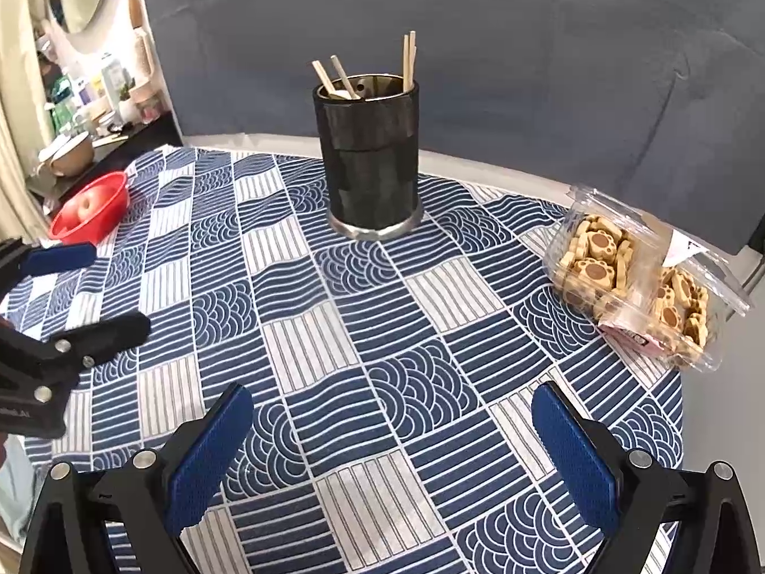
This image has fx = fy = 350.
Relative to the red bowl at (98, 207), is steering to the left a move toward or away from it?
Toward

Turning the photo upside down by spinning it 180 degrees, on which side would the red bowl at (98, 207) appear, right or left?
Right

